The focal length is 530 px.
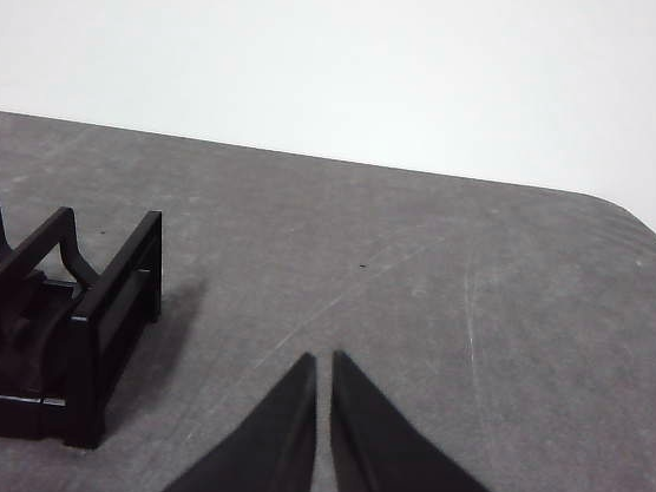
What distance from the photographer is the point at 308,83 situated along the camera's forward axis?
2.262 ft

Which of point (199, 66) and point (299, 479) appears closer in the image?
point (299, 479)

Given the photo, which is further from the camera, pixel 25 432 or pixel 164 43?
pixel 164 43

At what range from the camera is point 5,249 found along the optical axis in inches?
13.05

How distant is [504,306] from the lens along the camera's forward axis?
45.1 cm

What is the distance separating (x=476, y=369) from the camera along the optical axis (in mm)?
368

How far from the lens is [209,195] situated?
0.560 meters

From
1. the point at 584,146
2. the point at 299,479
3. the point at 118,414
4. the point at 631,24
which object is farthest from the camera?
the point at 584,146

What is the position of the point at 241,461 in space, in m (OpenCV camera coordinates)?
(-0.012, 0.031, 0.077)

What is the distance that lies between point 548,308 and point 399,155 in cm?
33.6

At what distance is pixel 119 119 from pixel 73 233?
43.0 cm

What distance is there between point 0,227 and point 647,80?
2.407 feet

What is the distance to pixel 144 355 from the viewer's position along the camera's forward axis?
1.078ft

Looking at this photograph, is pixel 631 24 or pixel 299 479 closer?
pixel 299 479

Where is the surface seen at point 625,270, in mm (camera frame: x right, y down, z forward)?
(307, 26, 555)

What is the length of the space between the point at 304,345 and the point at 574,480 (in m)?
0.176

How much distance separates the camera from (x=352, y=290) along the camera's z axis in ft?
1.423

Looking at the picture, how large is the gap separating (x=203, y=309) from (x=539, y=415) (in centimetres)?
23.4

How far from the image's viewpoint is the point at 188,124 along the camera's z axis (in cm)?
71.4

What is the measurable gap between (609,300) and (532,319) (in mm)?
103

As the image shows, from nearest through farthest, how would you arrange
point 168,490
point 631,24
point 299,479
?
point 168,490 → point 299,479 → point 631,24

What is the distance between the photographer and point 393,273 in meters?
0.471

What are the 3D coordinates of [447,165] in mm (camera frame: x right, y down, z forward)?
(165, -111, 737)
